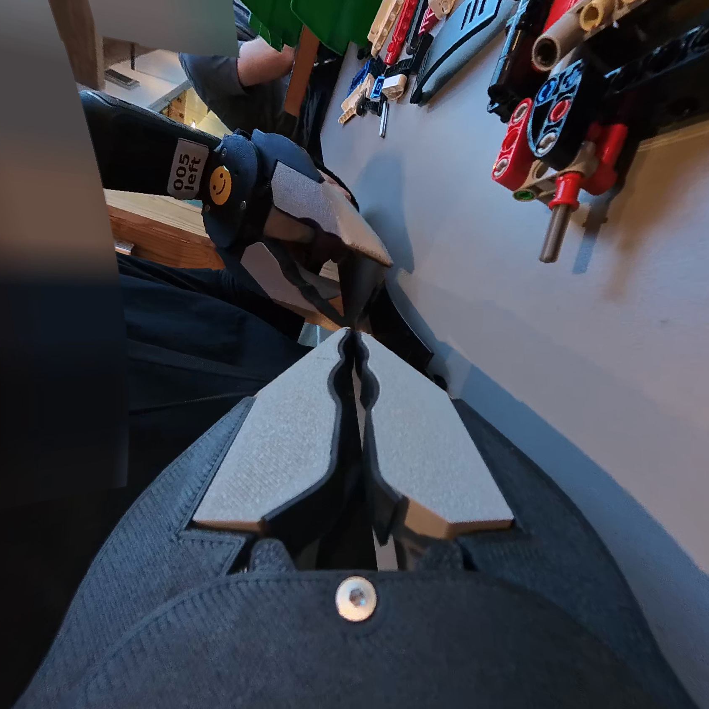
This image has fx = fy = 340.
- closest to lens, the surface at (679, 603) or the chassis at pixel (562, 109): The surface at (679, 603)
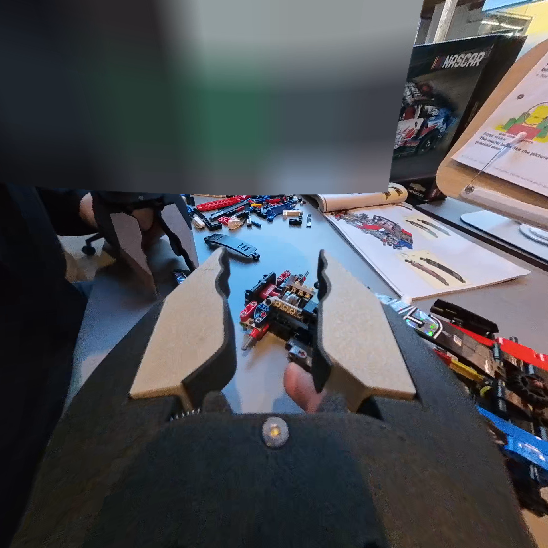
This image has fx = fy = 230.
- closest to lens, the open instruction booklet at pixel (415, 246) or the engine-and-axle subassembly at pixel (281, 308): The engine-and-axle subassembly
